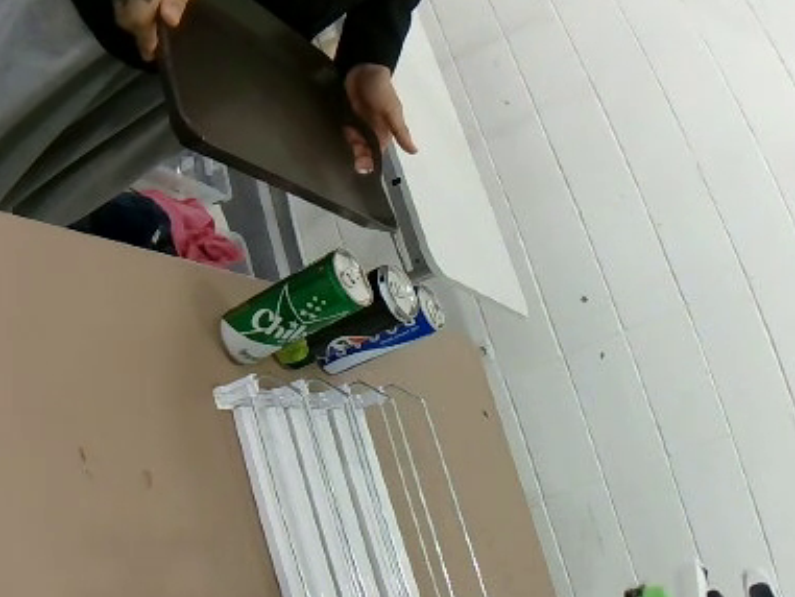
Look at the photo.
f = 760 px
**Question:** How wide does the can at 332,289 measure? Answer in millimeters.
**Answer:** 47 millimeters

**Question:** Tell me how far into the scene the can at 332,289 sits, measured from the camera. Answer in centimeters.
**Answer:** 58.1 centimeters

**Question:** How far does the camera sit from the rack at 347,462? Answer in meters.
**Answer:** 0.732 meters

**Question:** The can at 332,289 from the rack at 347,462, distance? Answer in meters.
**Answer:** 0.213 meters

